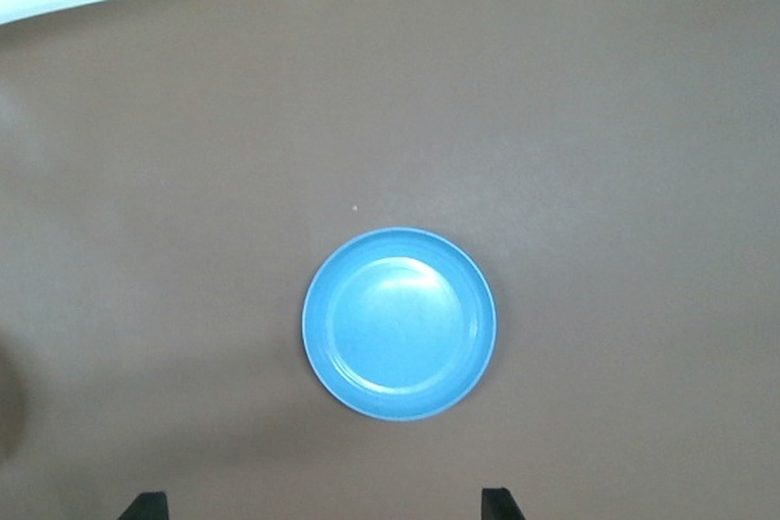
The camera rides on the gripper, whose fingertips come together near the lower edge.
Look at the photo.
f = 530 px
(1) Please state the horizontal and vertical adjustment that aligns the gripper's axis with the blue plate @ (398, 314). [inches] Format: JSON Count right and up as positive.
Solution: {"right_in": 2.2, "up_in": 0.2}
(2) How far forward, along the gripper's axis, is the blue plate from the tips of the jaws, in inches? Format: JSON
Solution: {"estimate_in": 15.6}
